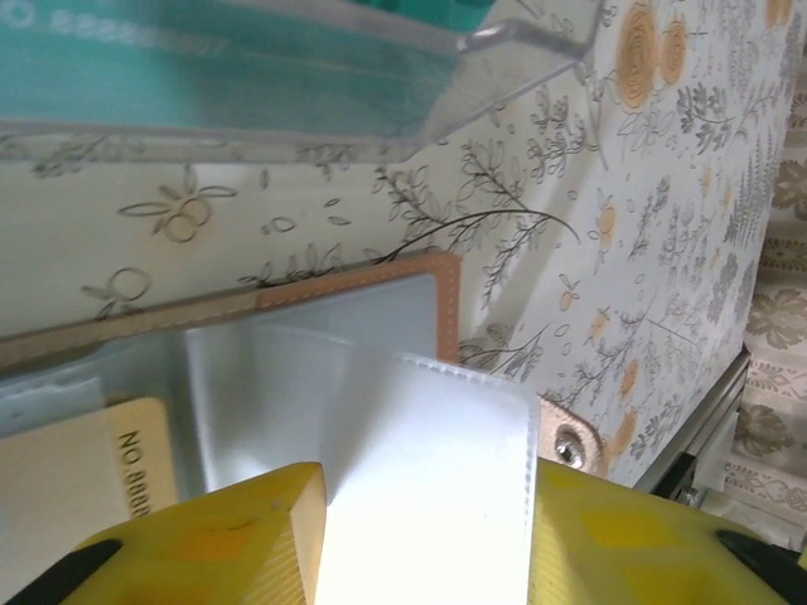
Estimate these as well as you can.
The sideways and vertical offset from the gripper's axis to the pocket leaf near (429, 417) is 0.2 cm right and 1.9 cm up.
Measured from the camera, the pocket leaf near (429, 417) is 8.2 cm away.
